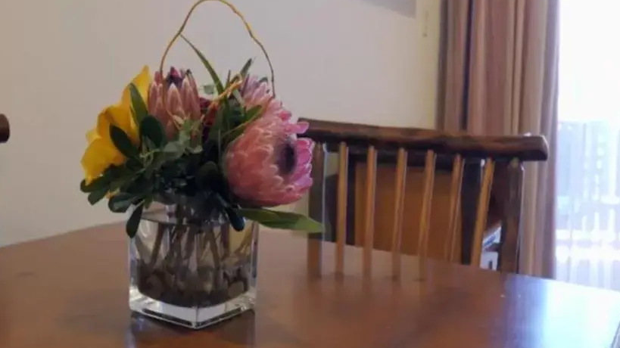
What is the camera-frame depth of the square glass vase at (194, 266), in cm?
75.6
